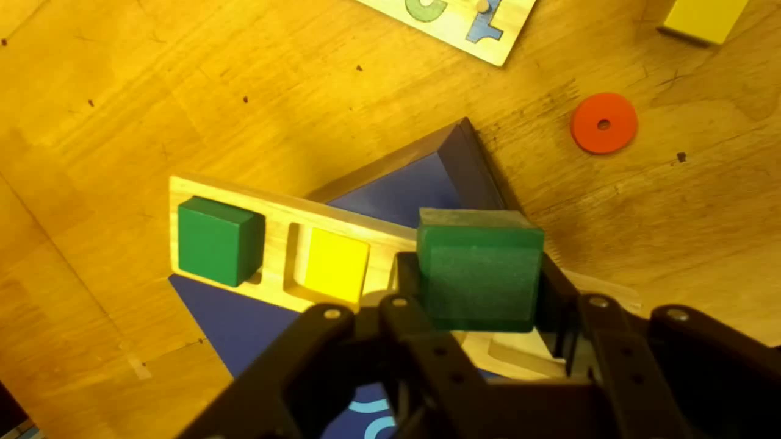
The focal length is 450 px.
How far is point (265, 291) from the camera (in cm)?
22.1
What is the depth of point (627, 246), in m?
0.30
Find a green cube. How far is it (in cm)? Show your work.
Position in the image: (221, 229)
Endpoints: (179, 231), (262, 254)
Span in the image = √((262 − 179)² + (254 − 231)²) = 86 px
Actual span ≈ 3.8 cm
Depth = focal length × actual span / span in the image = 450 × 3.8 / 86 = 19.9 cm
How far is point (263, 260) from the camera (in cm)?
21.5
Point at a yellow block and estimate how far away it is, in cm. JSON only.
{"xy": [700, 19], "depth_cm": 23.8}
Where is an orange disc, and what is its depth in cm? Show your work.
Position in the image: (603, 125)
Endpoints: (590, 96), (617, 150)
Span in the image = √((617 − 590)² + (150 − 96)²) = 60 px
Actual span ≈ 3.7 cm
Depth = focal length × actual span / span in the image = 450 × 3.7 / 60 = 27.8 cm
